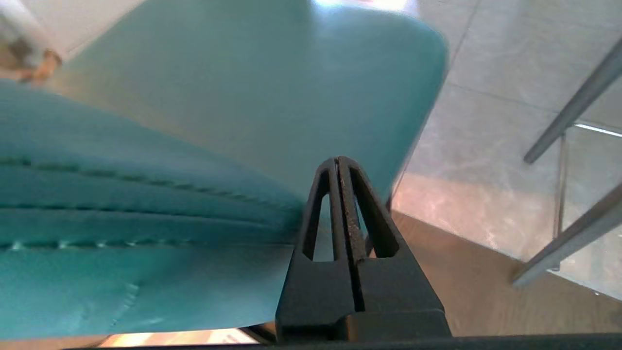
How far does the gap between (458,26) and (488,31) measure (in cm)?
12.9

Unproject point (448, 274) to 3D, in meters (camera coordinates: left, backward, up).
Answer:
(-0.346, -0.797, -0.252)

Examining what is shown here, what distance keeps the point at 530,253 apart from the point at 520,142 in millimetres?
395

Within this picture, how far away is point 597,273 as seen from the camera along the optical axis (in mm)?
772

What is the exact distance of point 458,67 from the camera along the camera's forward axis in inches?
49.41

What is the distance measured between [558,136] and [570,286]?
38.8 centimetres

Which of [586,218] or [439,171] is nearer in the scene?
[586,218]

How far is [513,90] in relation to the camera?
1.162 m

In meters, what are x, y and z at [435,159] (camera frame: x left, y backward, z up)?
(-0.391, -1.005, 0.054)

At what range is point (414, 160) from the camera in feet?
3.293

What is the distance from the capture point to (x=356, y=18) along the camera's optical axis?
0.344 m

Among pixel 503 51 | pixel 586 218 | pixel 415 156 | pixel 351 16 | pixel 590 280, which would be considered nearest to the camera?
pixel 351 16

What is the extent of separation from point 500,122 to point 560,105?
237 millimetres

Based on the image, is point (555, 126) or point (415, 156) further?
point (415, 156)

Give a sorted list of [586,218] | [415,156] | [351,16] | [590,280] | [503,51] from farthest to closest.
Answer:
[503,51] → [415,156] → [590,280] → [586,218] → [351,16]

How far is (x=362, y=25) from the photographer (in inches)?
13.31

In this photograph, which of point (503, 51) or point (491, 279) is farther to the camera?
point (503, 51)

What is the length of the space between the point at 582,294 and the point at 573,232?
31.5 centimetres

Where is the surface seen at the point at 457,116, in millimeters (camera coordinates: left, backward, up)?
(-511, -1106, 211)

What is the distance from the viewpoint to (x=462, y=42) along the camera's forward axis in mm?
1350

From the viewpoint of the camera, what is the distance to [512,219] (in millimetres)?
869

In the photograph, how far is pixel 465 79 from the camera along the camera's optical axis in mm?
1214

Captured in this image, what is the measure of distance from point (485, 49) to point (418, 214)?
878 millimetres
